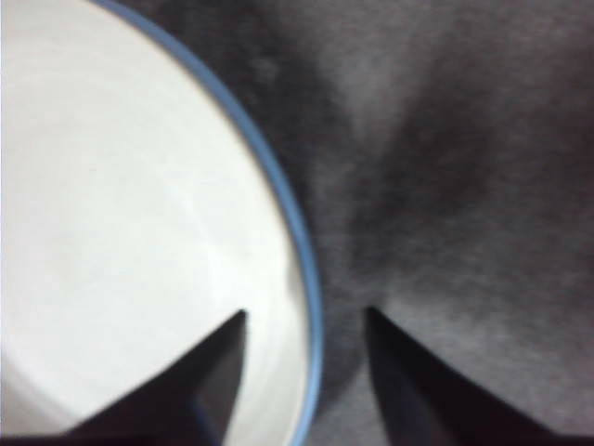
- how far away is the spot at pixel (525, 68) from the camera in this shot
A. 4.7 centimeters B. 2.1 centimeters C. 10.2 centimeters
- C.
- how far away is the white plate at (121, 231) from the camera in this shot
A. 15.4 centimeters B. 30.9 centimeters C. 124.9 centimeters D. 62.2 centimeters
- A.
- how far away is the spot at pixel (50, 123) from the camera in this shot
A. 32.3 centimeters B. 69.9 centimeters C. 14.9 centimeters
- C.
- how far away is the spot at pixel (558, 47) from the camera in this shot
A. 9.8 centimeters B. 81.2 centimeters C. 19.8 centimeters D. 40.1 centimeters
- A.
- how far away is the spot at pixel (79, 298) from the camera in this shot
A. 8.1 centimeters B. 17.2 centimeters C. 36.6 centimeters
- B.
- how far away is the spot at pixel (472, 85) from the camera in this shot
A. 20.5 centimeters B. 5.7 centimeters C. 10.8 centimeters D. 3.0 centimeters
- C.
